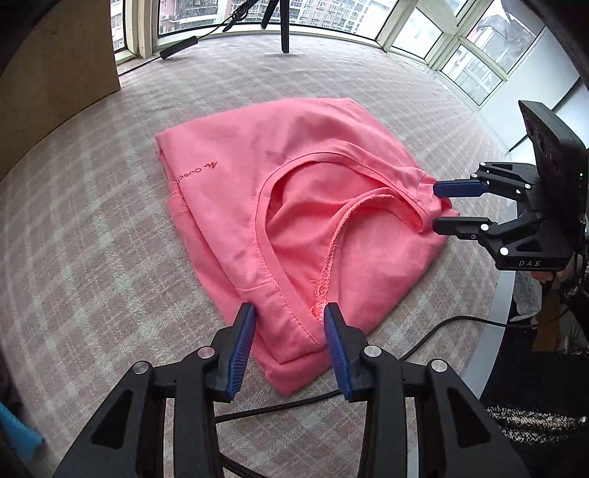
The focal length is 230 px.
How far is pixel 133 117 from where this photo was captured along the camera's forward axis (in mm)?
175

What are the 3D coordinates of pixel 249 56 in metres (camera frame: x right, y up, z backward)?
(-0.071, 0.331, -0.279)

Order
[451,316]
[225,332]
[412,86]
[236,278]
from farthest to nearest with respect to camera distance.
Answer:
[412,86], [451,316], [236,278], [225,332]

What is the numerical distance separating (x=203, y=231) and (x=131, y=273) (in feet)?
0.201

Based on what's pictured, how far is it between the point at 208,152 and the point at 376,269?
0.517 feet

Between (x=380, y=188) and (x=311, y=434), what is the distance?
196mm

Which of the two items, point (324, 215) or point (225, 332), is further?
point (324, 215)

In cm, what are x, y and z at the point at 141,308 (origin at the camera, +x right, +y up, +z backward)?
(-9.7, -3.9, -12.0)

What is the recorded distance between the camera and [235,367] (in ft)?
0.233

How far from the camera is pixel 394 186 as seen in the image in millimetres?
181

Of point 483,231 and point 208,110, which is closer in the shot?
point 483,231

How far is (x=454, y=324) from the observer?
175 millimetres

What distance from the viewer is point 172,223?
147 millimetres

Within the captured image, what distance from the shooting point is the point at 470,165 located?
0.327 metres

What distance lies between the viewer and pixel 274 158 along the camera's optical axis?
0.169 m

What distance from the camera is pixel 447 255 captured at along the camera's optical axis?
20.6cm

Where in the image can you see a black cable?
[462, 317]

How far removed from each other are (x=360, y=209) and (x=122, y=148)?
0.229 m
